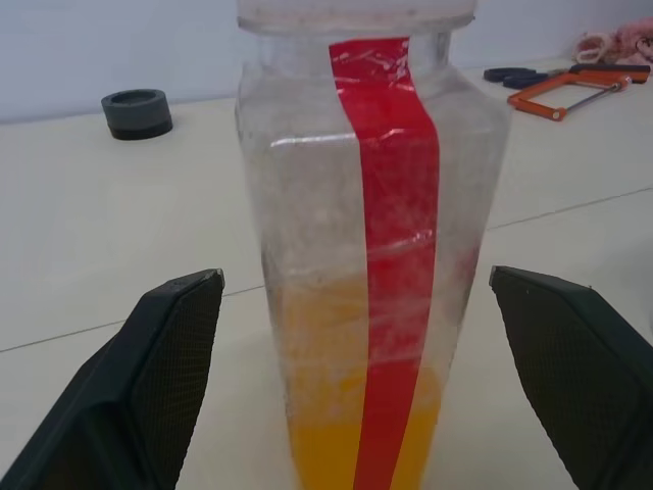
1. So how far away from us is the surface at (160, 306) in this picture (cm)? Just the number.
7.3
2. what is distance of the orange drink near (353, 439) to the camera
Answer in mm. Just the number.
92
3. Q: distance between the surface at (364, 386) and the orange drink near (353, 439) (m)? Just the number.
0.016
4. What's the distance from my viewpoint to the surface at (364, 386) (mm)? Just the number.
85
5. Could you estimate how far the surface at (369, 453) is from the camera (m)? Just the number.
0.095
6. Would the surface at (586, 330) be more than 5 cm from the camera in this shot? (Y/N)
Y.
